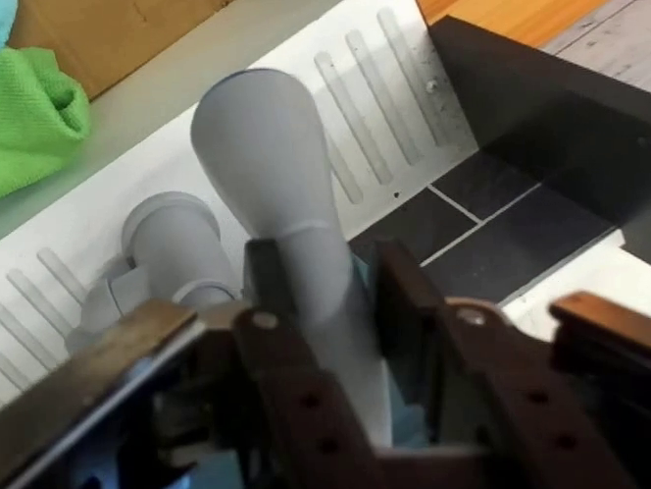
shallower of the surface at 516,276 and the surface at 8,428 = surface at 8,428
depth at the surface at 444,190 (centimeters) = 38.8
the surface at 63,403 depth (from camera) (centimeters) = 10.0
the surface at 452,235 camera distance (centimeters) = 36.4
